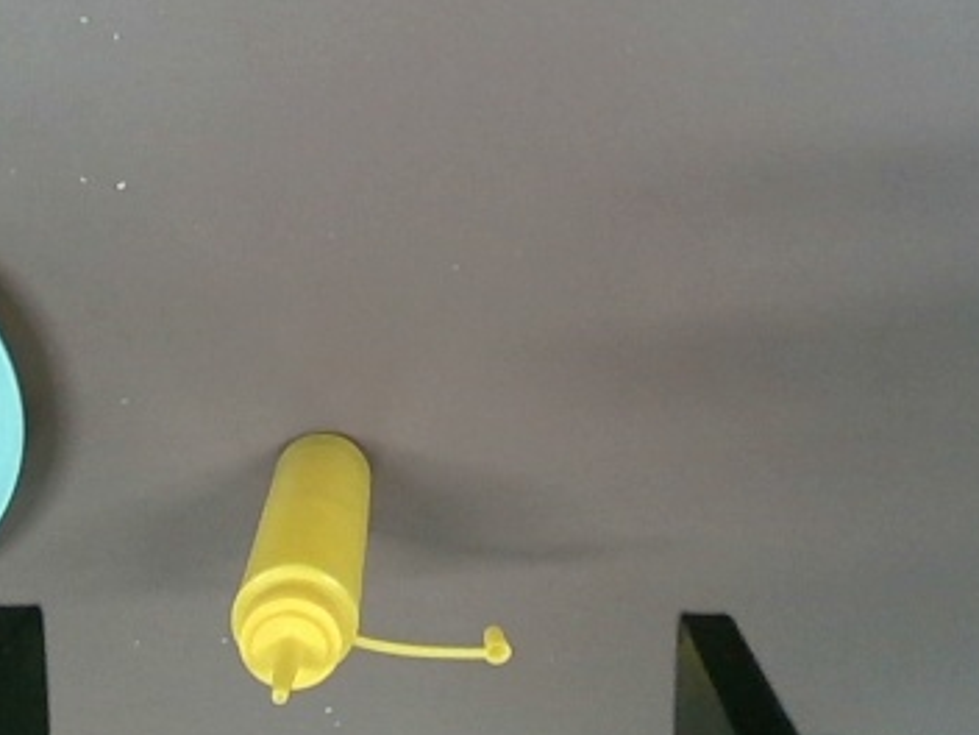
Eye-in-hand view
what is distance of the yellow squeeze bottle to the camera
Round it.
0.37 m

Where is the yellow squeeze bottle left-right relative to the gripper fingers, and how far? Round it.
Left: 0.04 m

